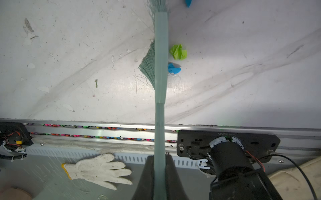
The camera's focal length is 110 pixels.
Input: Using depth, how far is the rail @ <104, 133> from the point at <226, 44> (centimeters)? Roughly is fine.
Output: 31cm
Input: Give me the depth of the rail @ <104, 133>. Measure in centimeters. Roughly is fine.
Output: 28cm
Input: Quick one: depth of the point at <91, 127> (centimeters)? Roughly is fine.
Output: 29cm
